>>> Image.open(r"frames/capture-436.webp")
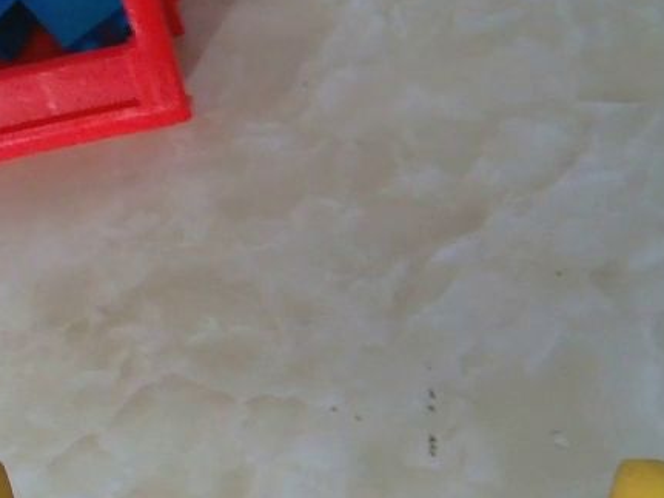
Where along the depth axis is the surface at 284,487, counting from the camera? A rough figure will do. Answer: Estimated at 192 millimeters.
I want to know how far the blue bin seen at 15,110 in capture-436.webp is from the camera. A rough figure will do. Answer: Close to 196 millimeters.
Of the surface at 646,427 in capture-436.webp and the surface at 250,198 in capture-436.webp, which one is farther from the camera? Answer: Farther: the surface at 250,198 in capture-436.webp
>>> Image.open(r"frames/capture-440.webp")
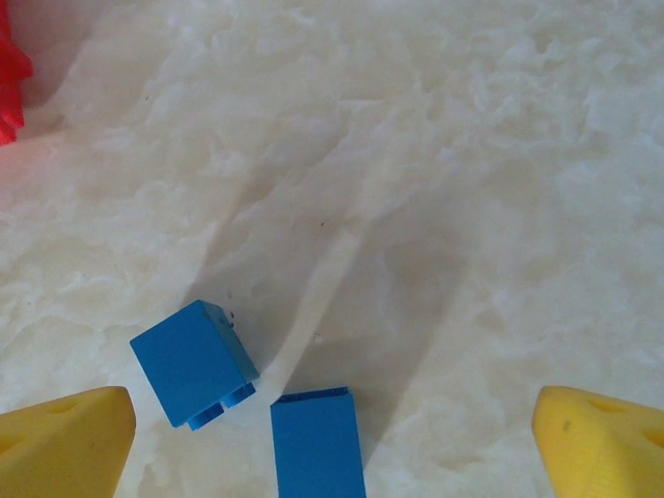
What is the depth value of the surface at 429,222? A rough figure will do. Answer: I'd say 202 millimeters.
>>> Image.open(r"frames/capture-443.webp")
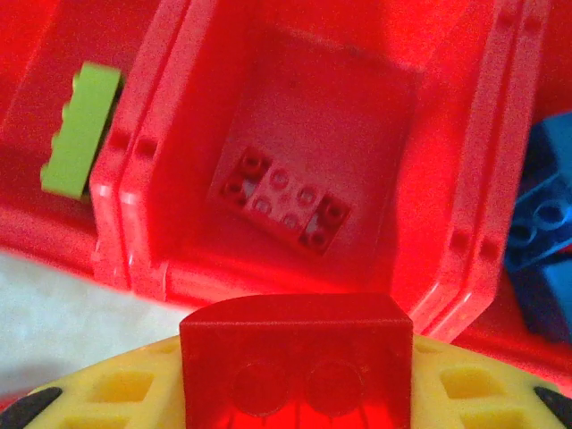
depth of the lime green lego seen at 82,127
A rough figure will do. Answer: 165 millimeters.
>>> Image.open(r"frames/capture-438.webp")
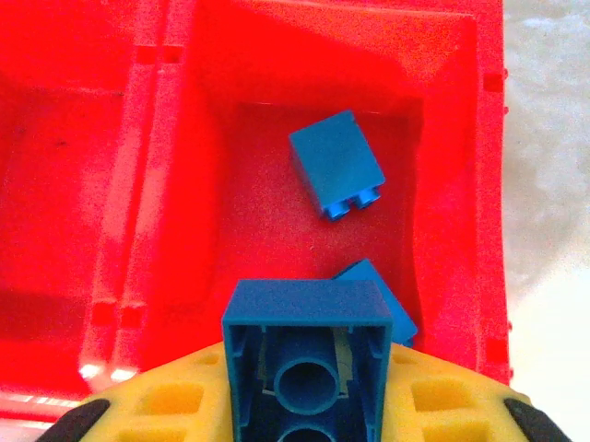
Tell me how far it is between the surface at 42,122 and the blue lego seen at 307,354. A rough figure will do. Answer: Estimated: 208 millimeters.
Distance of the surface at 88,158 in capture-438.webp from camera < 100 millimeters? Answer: nope
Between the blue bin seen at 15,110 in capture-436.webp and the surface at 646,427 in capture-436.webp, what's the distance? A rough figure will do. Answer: approx 229 millimeters
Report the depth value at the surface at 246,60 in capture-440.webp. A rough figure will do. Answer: The surface at 246,60 in capture-440.webp sits about 223 millimeters away.
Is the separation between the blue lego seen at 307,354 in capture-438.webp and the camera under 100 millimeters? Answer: yep
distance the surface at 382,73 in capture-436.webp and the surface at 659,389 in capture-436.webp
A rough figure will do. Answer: My estimate is 150 millimeters.
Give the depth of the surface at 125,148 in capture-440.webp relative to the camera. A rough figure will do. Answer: I'd say 211 millimeters.
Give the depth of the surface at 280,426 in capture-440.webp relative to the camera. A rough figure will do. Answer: About 153 millimeters from the camera.
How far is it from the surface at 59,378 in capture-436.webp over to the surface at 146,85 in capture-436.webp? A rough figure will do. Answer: It's about 105 millimeters.
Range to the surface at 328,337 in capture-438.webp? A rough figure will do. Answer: Depth: 82 millimeters.
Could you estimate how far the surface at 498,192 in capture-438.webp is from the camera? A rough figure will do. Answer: Depth: 119 millimeters.
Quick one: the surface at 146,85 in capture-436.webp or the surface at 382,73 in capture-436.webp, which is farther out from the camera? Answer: The more distant is the surface at 382,73 in capture-436.webp.
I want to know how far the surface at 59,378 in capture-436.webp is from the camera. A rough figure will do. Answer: Roughly 205 millimeters from the viewpoint.
